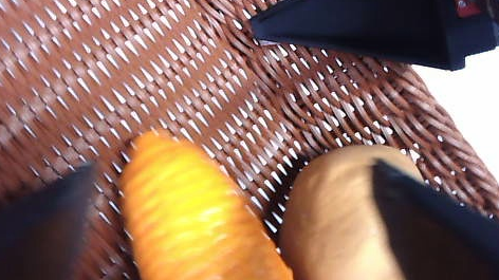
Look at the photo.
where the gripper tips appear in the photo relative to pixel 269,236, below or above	above
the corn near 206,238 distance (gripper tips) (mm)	53
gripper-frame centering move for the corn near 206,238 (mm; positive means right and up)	[-10, -44]
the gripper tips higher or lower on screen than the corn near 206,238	higher
